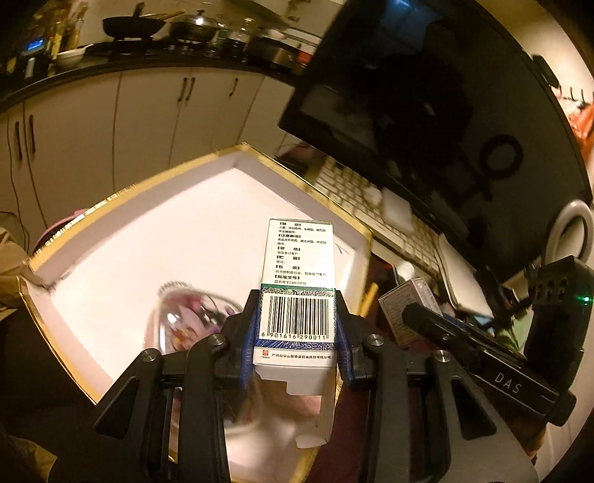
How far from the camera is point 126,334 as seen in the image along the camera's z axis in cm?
12.1

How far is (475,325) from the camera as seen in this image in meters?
0.311

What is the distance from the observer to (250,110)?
1.482 metres

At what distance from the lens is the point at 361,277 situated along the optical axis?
231 mm

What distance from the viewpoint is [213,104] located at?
42.16 inches

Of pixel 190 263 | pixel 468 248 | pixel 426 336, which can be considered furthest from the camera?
pixel 468 248

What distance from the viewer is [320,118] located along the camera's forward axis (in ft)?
1.175

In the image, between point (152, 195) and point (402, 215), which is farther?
point (402, 215)

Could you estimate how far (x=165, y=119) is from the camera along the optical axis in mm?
826

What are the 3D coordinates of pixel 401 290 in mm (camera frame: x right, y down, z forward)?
(84, 37, 164)

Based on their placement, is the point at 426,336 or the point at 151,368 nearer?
the point at 151,368

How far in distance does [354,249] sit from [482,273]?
0.354 m

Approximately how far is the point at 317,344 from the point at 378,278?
23.6 cm

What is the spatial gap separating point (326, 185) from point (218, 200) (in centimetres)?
17.3

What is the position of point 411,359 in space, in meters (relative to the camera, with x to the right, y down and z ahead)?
(0.043, 0.042, 0.068)

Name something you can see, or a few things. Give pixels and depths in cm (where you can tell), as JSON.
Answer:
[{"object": "dark red worktop", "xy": [382, 267]}, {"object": "tall medicine carton", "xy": [297, 282], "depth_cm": 10.6}, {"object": "patterned clear pouch", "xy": [186, 316]}, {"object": "white gold-rimmed tray", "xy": [123, 193], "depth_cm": 14.9}]

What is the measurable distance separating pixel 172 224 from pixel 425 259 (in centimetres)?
39.0

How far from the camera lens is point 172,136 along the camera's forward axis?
3.147 feet
